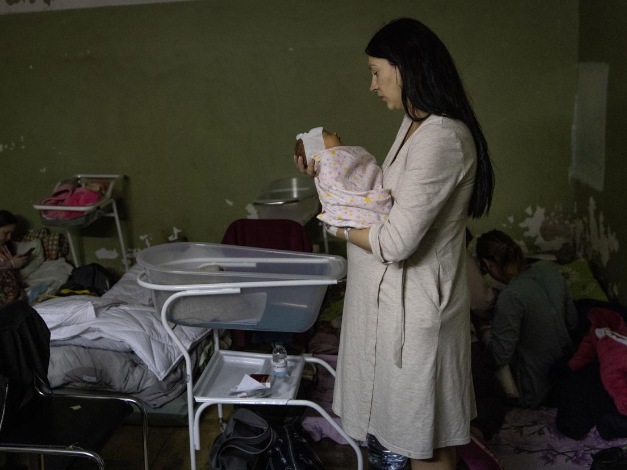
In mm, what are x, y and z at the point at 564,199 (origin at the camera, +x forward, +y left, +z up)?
(4193, -1679, 237)

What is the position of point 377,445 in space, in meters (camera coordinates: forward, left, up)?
(2.56, -0.26, -0.87)

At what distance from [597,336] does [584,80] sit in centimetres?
187

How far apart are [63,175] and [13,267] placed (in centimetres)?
79

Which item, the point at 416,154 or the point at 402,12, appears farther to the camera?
the point at 402,12

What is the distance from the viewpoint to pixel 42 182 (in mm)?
4681

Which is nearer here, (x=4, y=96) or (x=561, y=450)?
(x=561, y=450)

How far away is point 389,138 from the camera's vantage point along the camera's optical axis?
14.0 feet

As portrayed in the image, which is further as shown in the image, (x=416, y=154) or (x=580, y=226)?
(x=580, y=226)

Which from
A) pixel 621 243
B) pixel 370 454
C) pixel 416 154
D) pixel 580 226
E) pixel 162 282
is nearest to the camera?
pixel 416 154

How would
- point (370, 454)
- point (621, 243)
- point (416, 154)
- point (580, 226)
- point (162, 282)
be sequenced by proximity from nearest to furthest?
1. point (416, 154)
2. point (162, 282)
3. point (370, 454)
4. point (621, 243)
5. point (580, 226)

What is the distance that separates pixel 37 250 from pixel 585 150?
151 inches

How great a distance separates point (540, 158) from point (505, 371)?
184 cm

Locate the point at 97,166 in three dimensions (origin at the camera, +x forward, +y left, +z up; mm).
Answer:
(4602, 1602, 508)

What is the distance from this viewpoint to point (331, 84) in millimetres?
4257

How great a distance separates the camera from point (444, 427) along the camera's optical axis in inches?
65.7

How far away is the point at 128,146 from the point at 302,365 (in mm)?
2743

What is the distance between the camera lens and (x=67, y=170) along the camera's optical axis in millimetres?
4641

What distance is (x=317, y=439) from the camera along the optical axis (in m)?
2.71

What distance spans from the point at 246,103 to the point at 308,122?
0.46 m

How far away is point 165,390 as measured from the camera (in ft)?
9.40

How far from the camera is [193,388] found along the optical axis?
226 cm

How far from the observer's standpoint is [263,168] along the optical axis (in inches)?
174
